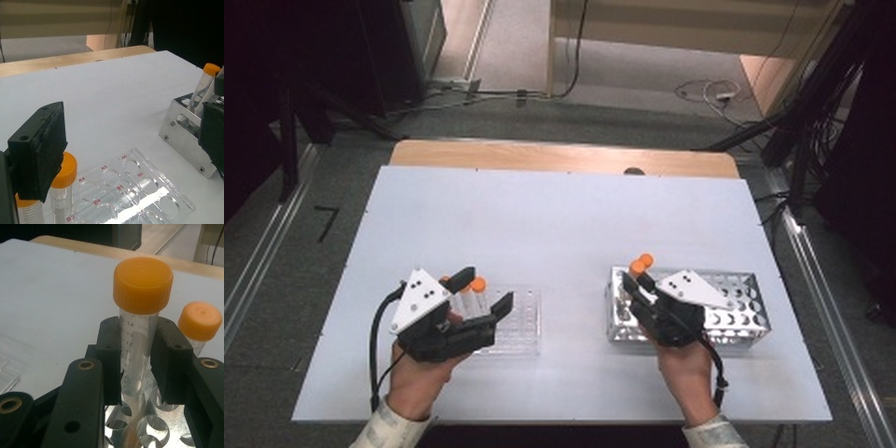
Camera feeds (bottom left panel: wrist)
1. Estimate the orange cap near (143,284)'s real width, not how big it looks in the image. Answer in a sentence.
Measured across, the orange cap near (143,284) comes to 1.7 cm.
